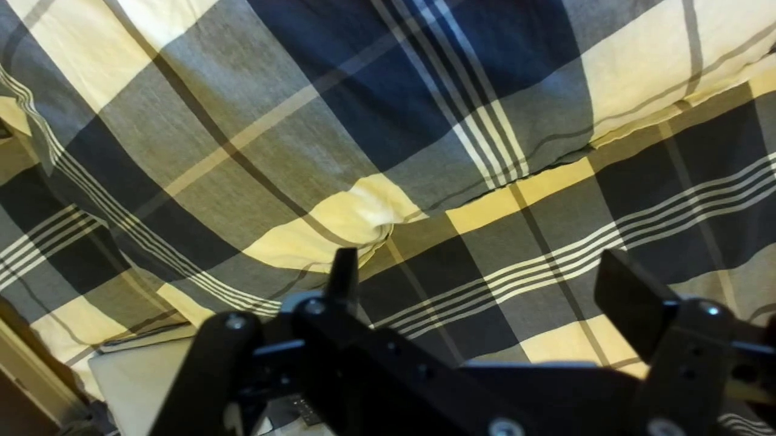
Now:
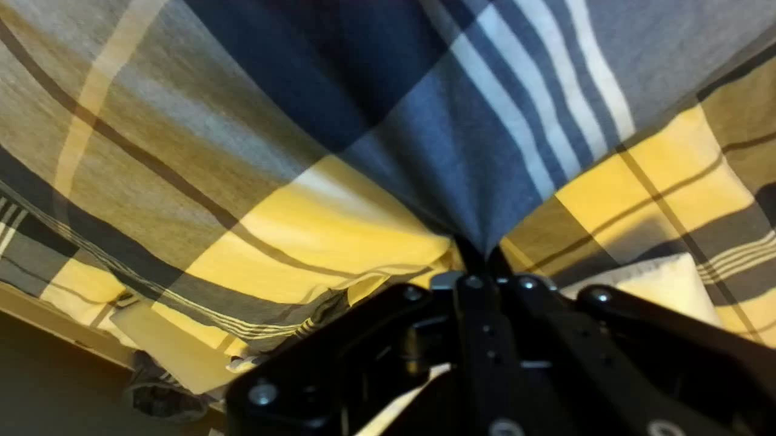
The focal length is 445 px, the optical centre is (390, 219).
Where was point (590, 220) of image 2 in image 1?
hidden
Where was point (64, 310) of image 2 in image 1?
[47, 342]
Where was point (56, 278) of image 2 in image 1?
[57, 310]
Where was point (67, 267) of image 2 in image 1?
[73, 303]
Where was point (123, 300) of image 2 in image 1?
[108, 346]
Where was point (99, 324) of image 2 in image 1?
[74, 365]
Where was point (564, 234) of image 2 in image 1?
hidden
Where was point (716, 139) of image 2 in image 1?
hidden
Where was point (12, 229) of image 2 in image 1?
[43, 257]
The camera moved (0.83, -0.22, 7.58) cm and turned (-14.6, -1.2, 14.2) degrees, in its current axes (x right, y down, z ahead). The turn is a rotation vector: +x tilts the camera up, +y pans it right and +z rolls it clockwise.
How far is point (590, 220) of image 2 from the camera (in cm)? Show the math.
Match in image 1: hidden, so can't triangulate
Estimated depth: about 50.3 cm
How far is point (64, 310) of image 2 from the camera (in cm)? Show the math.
Match in image 1: (47, 342)
Lens distortion: small
With the camera's turn undone = (47, 342) rotated by (14.6, 1.2, -14.2) degrees = (105, 298)
Disparity in x = 105 - 64 = 41 px
Pixels from centre = 105 - 390 = -285 px
Depth = (focal length * move right - pixels from centre * move ahead) / disparity = (445 * 0.83 - (-285) * 7.58) / 41 = (369.35 - (-2160.3)) / 41 = 2529.65 / 41 = 61.7 cm
